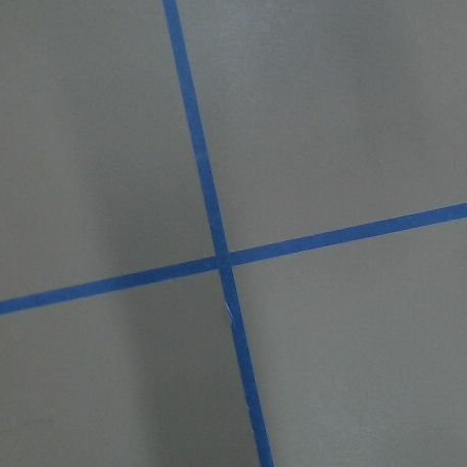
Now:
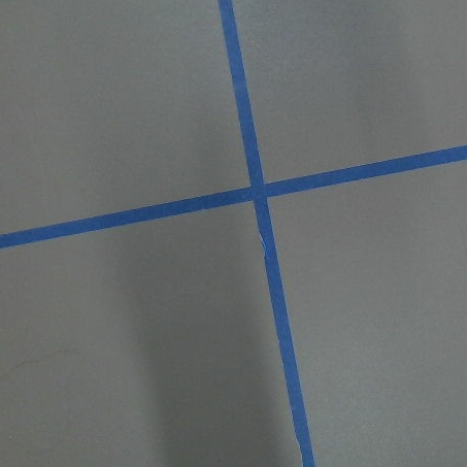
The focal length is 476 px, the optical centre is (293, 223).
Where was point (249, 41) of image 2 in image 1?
[209, 111]
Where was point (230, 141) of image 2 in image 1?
[193, 211]
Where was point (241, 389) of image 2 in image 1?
[213, 455]
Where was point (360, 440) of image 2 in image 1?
out of view
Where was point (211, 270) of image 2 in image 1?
[179, 339]
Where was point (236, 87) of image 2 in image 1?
[198, 156]
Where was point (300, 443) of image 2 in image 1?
out of view
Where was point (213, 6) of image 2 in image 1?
[173, 77]
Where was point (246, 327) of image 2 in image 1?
[216, 394]
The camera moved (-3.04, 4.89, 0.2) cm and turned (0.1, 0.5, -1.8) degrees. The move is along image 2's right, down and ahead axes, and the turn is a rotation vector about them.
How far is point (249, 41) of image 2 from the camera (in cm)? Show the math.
Match in image 1: (209, 111)
Lens distortion: small
Corrected for the turn = (209, 111) rotated by (-0.1, -0.5, 1.8) degrees = (208, 109)
Parallax in y = 109 - 41 = 68 px
Pixels from centre = 109 - 223 = -114 px
Depth = (focal length × move down - pixels from centre × move ahead) / parallax = (476 × 4.89 - (-114) × 0.2) / 68 = (2327.64 - (-22.8)) / 68 = 2350.44 / 68 = 34.6 cm
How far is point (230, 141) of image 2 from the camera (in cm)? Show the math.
Match in image 1: (193, 211)
Lens distortion: small
Corrected for the turn = (193, 211) rotated by (-0.1, -0.5, 1.8) degrees = (189, 209)
Parallax in y = 209 - 141 = 68 px
Pixels from centre = 209 - 223 = -14 px
Depth = (focal length × move down - pixels from centre × move ahead) / parallax = (476 × 4.89 - (-14) × 0.2) / 68 = (2327.64 - (-2.8)) / 68 = 2330.44 / 68 = 34.3 cm
